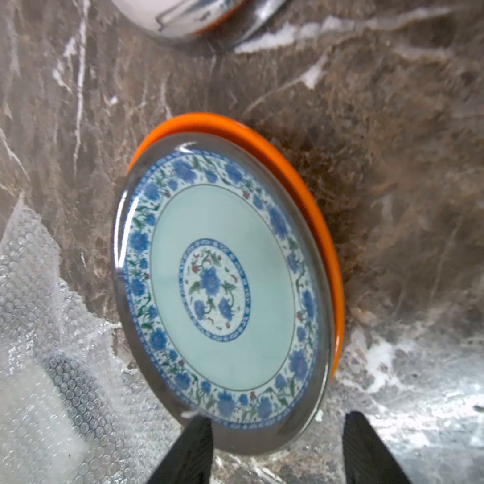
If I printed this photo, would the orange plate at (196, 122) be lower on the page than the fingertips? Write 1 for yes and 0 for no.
0

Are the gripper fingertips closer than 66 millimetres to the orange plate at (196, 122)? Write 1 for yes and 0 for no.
0

